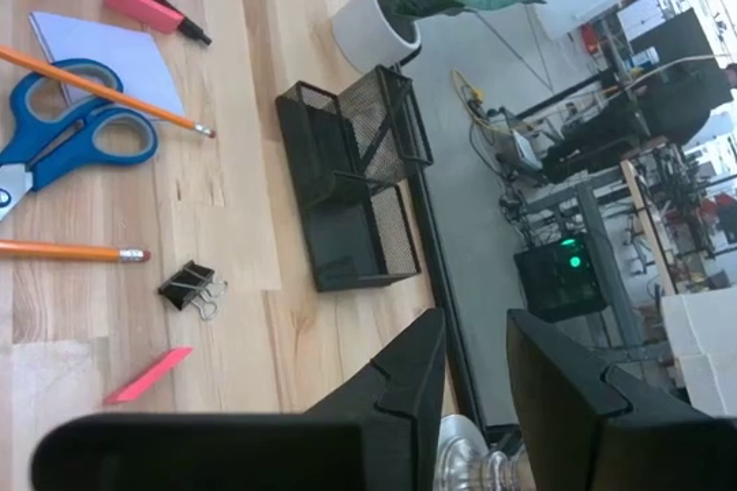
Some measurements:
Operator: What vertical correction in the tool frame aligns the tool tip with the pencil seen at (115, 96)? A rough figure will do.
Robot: up: 0.05m
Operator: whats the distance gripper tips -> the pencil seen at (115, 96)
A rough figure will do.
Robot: roughly 0.32m
